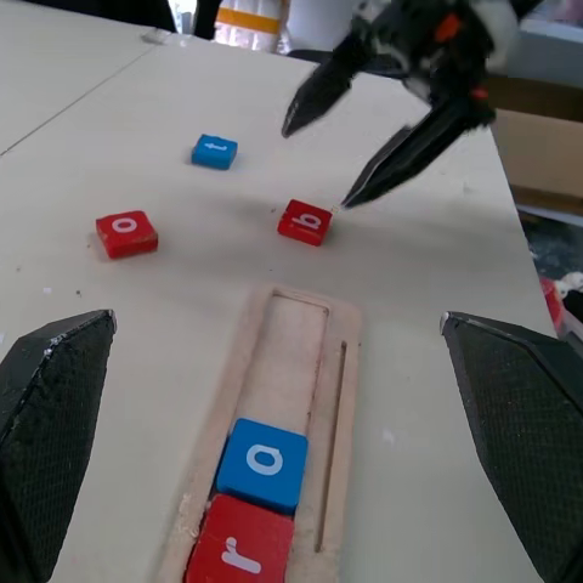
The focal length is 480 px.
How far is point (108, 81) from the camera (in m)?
0.45
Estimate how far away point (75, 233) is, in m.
0.28
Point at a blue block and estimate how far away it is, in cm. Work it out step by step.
Location: (264, 460)
Edge pixels: (224, 454), (301, 477)
Size in pixels = √((301 - 224)² + (477 - 454)²) = 80 px
Real size ≈ 3.0 cm
Distance = focal length × real size / size in pixels = 480 × 3.0 / 80 = 18.0 cm
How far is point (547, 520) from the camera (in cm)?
6.8
